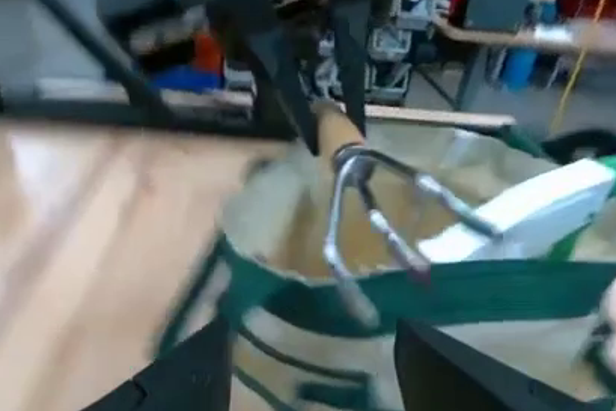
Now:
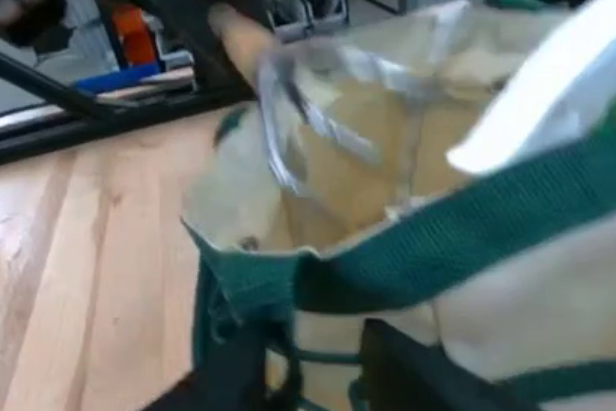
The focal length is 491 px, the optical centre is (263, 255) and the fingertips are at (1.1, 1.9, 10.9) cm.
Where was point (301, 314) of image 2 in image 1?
[275, 319]
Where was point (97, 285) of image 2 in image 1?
[110, 256]
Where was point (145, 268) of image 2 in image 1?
[155, 256]
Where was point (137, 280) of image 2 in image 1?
[145, 264]
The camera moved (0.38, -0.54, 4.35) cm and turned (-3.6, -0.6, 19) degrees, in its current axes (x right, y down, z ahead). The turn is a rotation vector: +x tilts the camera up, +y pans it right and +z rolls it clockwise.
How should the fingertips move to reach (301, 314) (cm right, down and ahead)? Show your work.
In image 1: (275, 319)
Lens distortion: small
Without the rotation = (275, 319) rotated by (3.6, 0.6, -19) degrees = (295, 280)
Shift in y = 280 − 314 = -34 px
Pixels from centre = 280 − 255 = 25 px
Depth = (focal length × move down − pixels from centre × move ahead) / shift = (491 × (-0.54) − 25 × 4.35) / (-34) = (-265.14 − 108.75) / (-34) = -373.89 / (-34) = 11.0 cm
Right of the camera = (x − centre x) × depth / focal length = (301 − 263) × 11.0 / 491 = 0.9 cm
Down from the camera = (y − centre y) × depth / focal length = (314 − 255) × 11.0 / 491 = 1.3 cm
From the fingertips = (right, down, depth) − fingertips = (0.9, 1.3, 11.0) − (1.1, 1.9, 10.9) = (-0.2, -0.6, 0.1) cm
Between the fingers? yes
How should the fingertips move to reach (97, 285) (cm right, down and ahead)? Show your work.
In image 1: (110, 256)
Lens distortion: small, but there's too little parallax to triangulate reliably
Depth ≈ 34.2 cm
Right of the camera = (x − centre x) × depth / focal length = (97 − 263) × 34.2 / 491 = -11.6 cm
Down from the camera = (y − centre y) × depth / focal length = (285 − 255) × 34.2 / 491 = 2.1 cm
From the fingertips = (right, down, depth) − fingertips = (-11.6, 2.1, 34.2) − (1.1, 1.9, 10.9) = (-12.7, 0.2, 23.3) cm
Between the fingers? no
